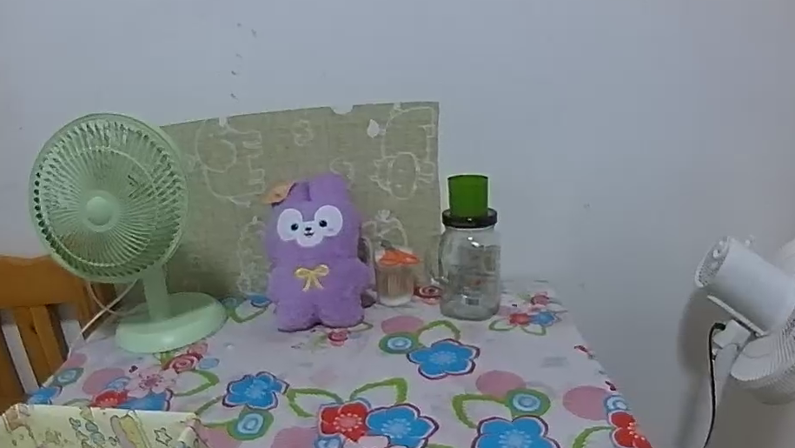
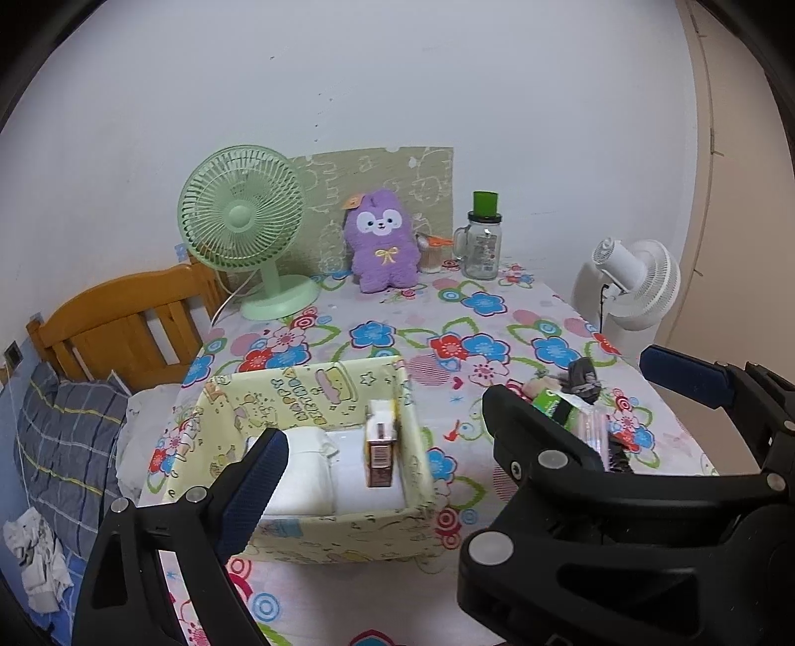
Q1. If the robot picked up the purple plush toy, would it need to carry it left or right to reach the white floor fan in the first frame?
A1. right

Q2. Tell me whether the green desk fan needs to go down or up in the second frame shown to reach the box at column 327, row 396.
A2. down

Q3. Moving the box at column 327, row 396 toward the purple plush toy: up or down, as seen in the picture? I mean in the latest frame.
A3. up

